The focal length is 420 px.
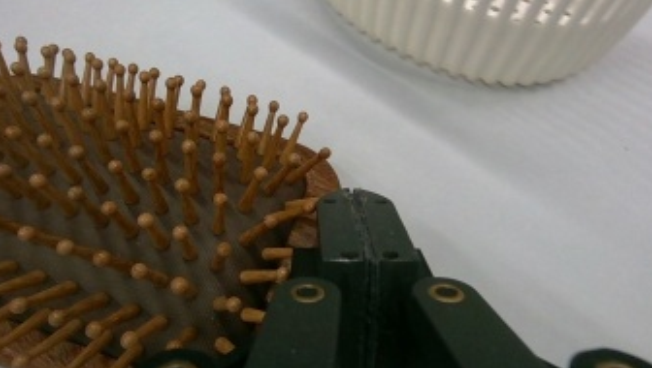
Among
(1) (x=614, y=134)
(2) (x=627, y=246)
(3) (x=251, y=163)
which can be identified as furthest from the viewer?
(1) (x=614, y=134)

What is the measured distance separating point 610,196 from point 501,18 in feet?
0.230

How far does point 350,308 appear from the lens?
0.246 ft

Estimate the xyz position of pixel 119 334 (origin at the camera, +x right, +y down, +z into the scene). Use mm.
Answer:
(-42, 31, 83)

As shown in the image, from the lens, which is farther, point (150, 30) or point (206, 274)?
point (150, 30)

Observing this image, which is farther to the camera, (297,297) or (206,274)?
(206,274)

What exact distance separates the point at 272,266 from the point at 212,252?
0.047 feet

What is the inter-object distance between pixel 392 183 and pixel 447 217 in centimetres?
2.1

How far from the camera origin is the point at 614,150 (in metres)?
0.157

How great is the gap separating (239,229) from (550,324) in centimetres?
9.0

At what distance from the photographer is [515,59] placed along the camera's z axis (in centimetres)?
15.6

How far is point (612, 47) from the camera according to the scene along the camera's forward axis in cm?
17.4

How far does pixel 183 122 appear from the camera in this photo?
122mm

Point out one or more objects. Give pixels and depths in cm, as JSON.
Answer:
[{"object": "ribbed wall", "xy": [495, 16], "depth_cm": 14.2}, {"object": "hairbrush", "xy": [97, 229], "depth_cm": 9.6}]

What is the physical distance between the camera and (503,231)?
0.439 ft

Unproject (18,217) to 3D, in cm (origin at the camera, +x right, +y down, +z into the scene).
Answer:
(-7.2, 0.8, 9.5)

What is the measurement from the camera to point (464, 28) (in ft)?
0.485

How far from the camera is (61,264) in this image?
0.090 metres
